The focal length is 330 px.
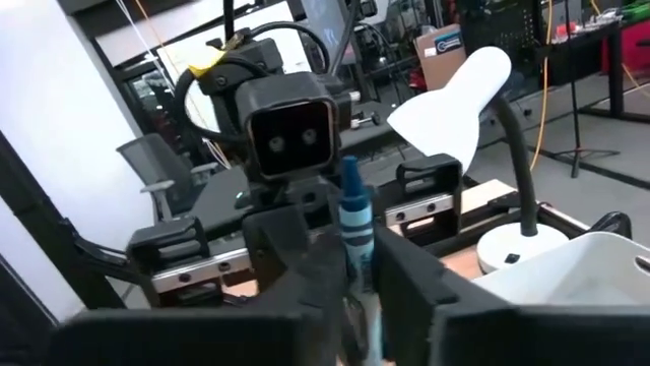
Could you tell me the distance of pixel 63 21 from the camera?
2.849 m

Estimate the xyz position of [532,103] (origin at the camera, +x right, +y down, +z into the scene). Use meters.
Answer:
(1.982, -0.783, 3.216)

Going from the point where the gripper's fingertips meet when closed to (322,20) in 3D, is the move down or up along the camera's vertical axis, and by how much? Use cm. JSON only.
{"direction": "up", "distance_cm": 53.5}

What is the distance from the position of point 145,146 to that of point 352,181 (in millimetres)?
2992

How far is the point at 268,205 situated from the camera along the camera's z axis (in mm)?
171

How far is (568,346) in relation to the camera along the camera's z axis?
3.5cm

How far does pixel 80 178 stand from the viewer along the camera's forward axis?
282.2cm

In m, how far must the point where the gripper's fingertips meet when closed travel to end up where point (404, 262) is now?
0.033

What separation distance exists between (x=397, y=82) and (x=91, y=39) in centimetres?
295.6

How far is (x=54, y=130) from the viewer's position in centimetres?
270.4

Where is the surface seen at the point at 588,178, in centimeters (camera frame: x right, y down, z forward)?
(157.9, -2.7, 200.2)

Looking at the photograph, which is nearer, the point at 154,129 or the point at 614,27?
the point at 614,27

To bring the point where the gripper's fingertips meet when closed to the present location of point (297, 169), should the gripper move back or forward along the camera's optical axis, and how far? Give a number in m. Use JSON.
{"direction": "forward", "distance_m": 0.069}

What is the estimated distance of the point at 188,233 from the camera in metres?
0.174

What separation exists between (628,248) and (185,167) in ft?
10.178

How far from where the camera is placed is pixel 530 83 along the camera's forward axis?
2254 mm

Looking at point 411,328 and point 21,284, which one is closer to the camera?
point 411,328

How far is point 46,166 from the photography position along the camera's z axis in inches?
103.95

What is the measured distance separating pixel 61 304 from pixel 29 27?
2.223 meters

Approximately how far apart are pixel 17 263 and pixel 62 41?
1.907 meters

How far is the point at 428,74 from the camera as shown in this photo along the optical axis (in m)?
2.074

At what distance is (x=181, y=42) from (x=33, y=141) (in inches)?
56.28

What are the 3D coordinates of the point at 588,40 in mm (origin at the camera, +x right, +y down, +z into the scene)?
(1609, -892, 2038)

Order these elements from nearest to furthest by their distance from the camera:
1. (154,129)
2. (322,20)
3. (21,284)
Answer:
(322,20), (21,284), (154,129)

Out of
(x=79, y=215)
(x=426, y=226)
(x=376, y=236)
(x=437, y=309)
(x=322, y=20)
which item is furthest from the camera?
(x=79, y=215)

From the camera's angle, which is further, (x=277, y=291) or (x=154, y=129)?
(x=154, y=129)

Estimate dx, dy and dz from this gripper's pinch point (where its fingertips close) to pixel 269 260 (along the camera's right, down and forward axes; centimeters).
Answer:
(-4.0, 1.9, 4.8)
